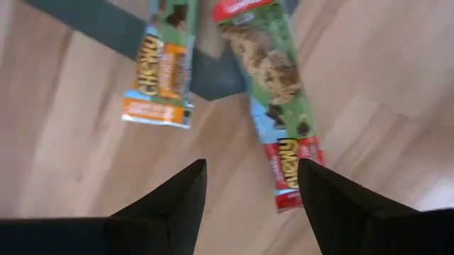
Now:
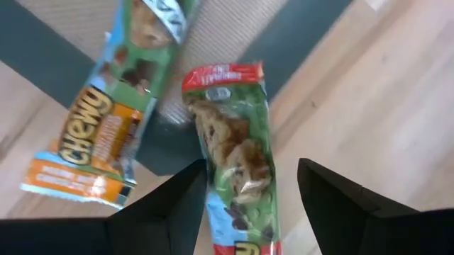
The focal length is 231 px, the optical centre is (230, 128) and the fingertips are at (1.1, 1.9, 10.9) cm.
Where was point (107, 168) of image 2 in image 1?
[171, 96]
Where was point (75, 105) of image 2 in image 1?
[140, 52]
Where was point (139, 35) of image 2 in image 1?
out of view
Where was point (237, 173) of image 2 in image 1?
[268, 80]
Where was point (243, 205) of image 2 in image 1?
[278, 105]
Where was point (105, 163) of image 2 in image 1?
[169, 92]
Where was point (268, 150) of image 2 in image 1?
[292, 56]
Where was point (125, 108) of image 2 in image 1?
[173, 46]
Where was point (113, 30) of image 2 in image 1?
out of view
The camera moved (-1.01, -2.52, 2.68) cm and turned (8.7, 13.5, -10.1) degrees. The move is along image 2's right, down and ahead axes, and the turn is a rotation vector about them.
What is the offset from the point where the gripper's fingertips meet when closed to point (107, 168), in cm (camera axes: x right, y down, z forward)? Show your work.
In image 1: (171, 96)
Lens distortion: small
With the camera's turn undone = (171, 96) rotated by (-8.7, -13.5, 10.1) degrees = (114, 114)
Disparity in y = 114 - 168 = -54 px
Pixels from centre = 114 - 128 = -14 px
Depth = (focal length * move down - pixels from centre * move ahead) / disparity = (231 * (-2.52) - (-14) * 2.68) / (-54) = (-582.12 - (-37.52)) / (-54) = -544.6 / (-54) = 10.1 cm
Right of the camera = (x - centre x) * depth / focal length = (107 - 230) * 10.1 / 231 = -5.4 cm
Down from the camera = (y - centre y) * depth / focal length = (168 - 128) * 10.1 / 231 = 1.7 cm
From the fingertips = (right, down, depth) - fingertips = (-5.4, 1.7, 10.1) - (1.1, 1.9, 10.9) = (-6.5, -0.2, -0.8) cm
Between the fingers? no
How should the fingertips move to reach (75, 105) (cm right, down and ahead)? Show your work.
In image 1: (140, 52)
Lens distortion: small
With the camera's turn undone = (140, 52) rotated by (-8.7, -13.5, 10.1) degrees = (90, 62)
Disparity in y = 62 - 105 = -43 px
Pixels from centre = 62 - 128 = -66 px
Depth = (focal length * move down - pixels from centre * move ahead) / disparity = (231 * (-2.52) - (-66) * 2.68) / (-43) = (-582.12 - (-176.88)) / (-43) = -405.24 / (-43) = 9.4 cm
Right of the camera = (x - centre x) * depth / focal length = (75 - 230) * 9.4 / 231 = -6.3 cm
Down from the camera = (y - centre y) * depth / focal length = (105 - 128) * 9.4 / 231 = -0.9 cm
From the fingertips = (right, down, depth) - fingertips = (-6.3, -0.9, 9.4) - (1.1, 1.9, 10.9) = (-7.4, -2.8, -1.5) cm
Between the fingers? no
